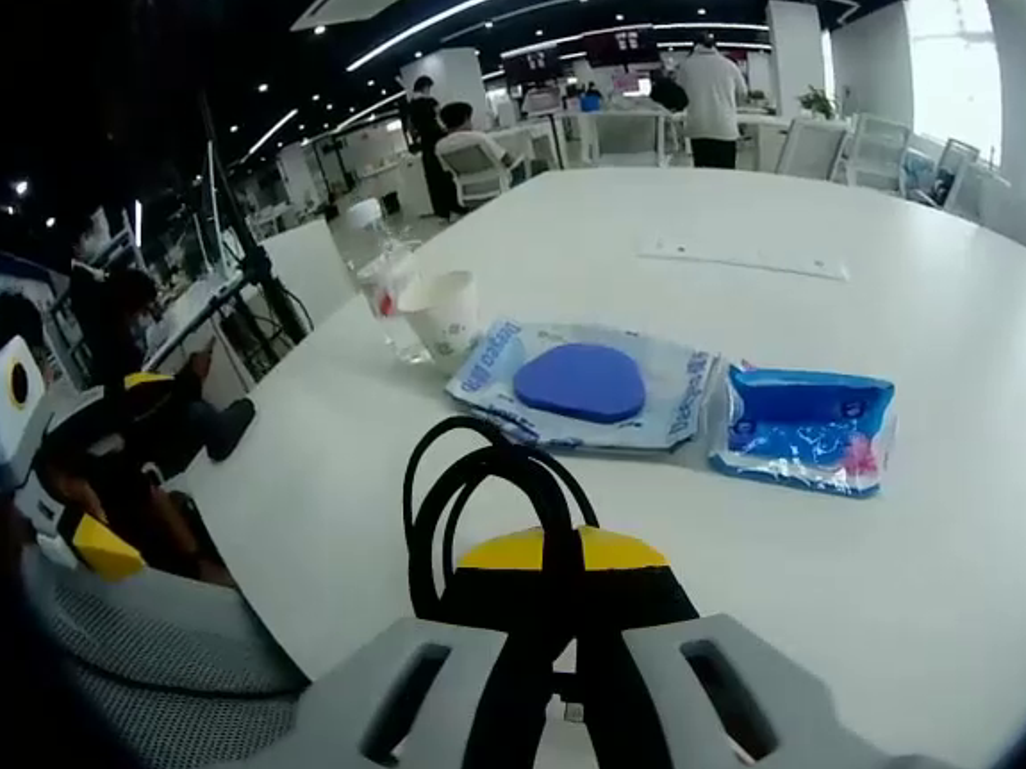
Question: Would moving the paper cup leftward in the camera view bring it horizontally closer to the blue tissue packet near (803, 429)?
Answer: No

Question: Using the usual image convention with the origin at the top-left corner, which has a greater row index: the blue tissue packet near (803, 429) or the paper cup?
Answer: The blue tissue packet

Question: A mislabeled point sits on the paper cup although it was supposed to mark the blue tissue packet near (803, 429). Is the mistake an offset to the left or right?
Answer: Left

